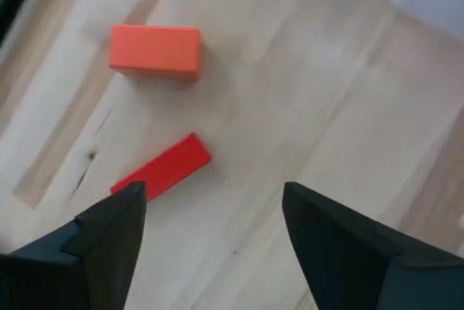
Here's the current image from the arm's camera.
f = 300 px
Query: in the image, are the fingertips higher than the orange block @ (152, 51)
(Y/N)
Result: N
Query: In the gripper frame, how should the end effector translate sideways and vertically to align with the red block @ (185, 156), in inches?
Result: 0.6 in left / 1.1 in down
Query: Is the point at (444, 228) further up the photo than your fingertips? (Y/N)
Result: N
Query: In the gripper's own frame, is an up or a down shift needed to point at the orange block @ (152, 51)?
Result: up
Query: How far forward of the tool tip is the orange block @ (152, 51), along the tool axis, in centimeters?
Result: ~11.5 cm
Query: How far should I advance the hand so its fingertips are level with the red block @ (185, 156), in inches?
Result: ~4.1 in
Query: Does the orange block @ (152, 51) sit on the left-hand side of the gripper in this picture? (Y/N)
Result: Y
